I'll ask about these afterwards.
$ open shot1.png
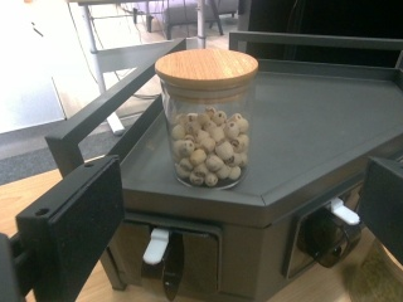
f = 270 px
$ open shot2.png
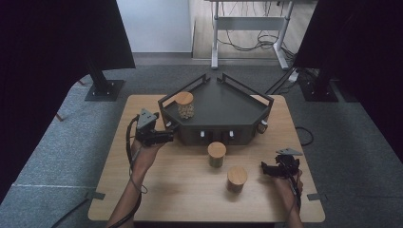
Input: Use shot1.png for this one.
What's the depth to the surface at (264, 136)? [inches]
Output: 10.3 inches.
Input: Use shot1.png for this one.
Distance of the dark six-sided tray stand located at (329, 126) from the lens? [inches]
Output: 10.8 inches.
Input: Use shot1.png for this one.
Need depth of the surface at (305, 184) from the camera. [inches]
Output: 6.9 inches.
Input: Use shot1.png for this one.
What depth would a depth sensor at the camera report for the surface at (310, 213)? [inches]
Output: 7.4 inches.
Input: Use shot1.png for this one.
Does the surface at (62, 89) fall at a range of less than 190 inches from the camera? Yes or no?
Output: Yes.
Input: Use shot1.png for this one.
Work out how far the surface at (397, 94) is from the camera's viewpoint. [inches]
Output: 13.1 inches.
